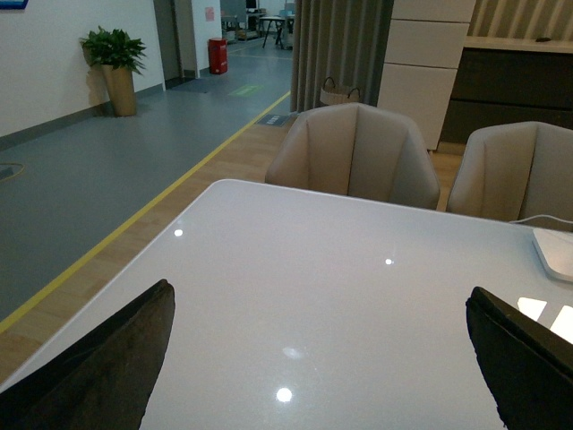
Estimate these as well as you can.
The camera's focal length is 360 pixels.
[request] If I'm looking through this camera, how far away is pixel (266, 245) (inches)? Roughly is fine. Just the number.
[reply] 27
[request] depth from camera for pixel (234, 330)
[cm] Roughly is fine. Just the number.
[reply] 51
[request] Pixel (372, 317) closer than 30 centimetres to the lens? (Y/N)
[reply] N.
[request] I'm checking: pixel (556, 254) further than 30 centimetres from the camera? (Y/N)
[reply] Y.
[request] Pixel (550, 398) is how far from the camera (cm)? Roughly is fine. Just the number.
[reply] 7
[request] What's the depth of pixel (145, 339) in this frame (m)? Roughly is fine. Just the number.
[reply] 0.08
